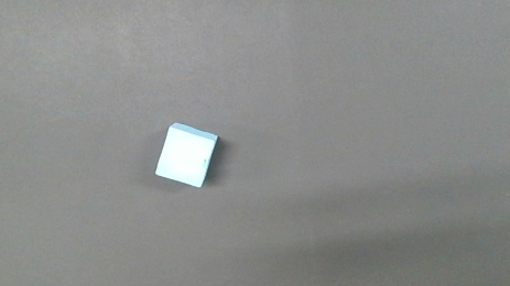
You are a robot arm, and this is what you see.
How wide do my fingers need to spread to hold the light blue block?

About 2.3 inches

